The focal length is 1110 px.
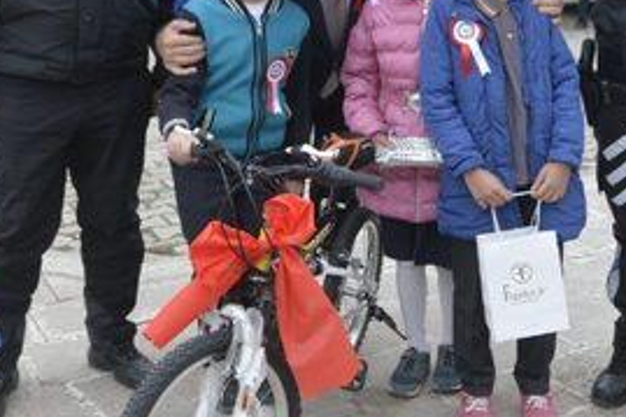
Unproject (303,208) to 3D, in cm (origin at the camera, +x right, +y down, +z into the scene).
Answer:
(-2, 0, 288)

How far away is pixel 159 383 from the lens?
272 cm

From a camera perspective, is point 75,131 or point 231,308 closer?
point 231,308

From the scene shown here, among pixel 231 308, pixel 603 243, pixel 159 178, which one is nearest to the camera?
pixel 231 308

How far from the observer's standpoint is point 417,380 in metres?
3.79

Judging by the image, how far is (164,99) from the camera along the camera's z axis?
3.24 m

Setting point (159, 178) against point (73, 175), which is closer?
point (73, 175)

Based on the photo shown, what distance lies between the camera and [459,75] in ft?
10.6

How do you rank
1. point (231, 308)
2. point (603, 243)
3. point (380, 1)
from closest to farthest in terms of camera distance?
point (231, 308), point (380, 1), point (603, 243)

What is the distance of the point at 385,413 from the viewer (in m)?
3.66

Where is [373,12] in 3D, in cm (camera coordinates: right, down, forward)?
(19, -61, 344)

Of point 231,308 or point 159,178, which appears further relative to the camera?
point 159,178

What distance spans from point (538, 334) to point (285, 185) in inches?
34.4

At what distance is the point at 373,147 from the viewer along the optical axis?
131 inches

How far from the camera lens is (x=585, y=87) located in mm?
3660

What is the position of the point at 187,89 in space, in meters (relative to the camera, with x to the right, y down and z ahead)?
(-0.37, -0.35, 3.27)

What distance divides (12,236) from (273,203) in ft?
3.62

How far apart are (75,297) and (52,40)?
160 cm

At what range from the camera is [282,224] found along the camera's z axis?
2865 mm

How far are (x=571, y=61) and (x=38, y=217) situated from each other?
1749mm

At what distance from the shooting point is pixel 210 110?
10.8 feet

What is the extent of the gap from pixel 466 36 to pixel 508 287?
2.43 feet

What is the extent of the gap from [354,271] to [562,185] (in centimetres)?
93
